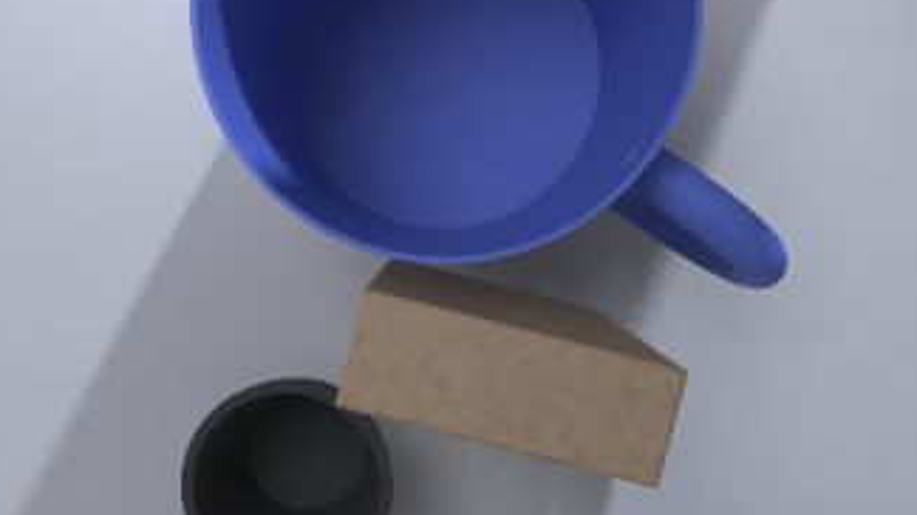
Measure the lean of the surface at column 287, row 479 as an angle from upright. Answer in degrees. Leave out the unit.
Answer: 90
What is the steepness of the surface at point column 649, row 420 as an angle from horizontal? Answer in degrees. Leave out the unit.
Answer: 0
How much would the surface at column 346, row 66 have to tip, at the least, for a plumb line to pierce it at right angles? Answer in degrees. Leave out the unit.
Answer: 0
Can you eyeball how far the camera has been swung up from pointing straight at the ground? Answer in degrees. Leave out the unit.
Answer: 3
